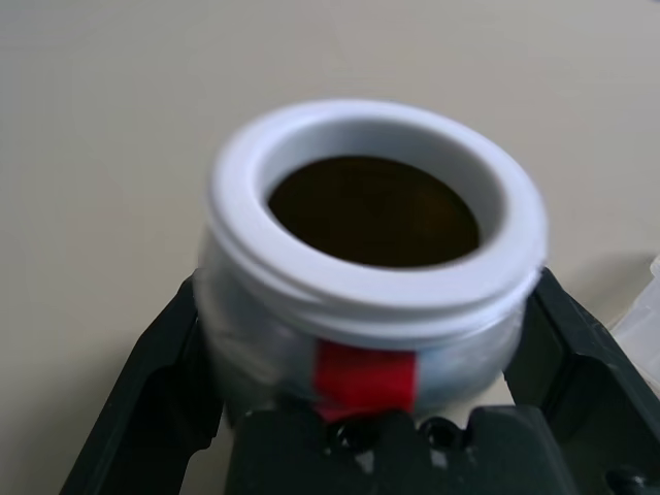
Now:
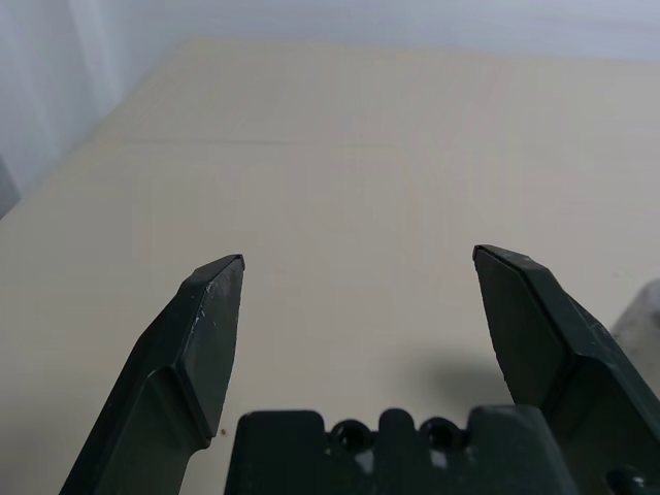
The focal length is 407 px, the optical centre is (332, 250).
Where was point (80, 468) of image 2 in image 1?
on the gripper
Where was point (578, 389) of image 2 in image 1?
on the gripper
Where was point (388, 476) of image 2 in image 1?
on the gripper
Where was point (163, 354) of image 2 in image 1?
on the gripper
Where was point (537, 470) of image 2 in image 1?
on the gripper
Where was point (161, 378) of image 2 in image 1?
on the gripper
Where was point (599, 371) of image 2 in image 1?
on the gripper
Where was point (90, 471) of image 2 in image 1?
on the gripper
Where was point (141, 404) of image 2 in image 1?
on the gripper
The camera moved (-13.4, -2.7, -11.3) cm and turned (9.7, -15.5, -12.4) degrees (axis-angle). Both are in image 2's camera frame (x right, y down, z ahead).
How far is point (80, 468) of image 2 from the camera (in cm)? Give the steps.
In image 1: it moves with the camera, so can't triangulate
Estimated depth ≈ 6.1 cm
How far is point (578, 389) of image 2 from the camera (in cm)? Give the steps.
In image 1: it moves with the camera, so can't triangulate
Estimated depth ≈ 7.9 cm
